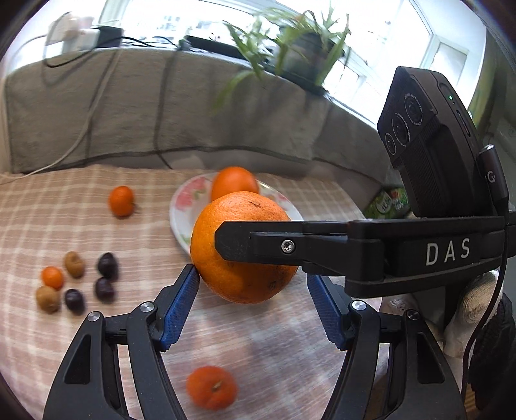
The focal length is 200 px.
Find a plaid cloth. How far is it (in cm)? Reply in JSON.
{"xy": [280, 356], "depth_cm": 16.2}
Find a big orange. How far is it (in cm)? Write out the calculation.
Position in the image: (233, 178)
Endpoints: (212, 185), (255, 178)
Span in pixels = √((255 - 212)² + (185 - 178)²) = 44 px
Actual span ≈ 5.5 cm
Depth = focal length × actual span / span in pixels = 200 × 5.5 / 44 = 25.0 cm
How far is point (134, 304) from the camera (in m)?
0.152
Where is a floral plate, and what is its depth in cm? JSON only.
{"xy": [190, 197], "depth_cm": 24.7}
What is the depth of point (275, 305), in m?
0.207
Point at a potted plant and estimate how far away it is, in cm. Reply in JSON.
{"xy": [305, 50], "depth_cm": 26.2}
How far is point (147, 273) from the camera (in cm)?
18.1
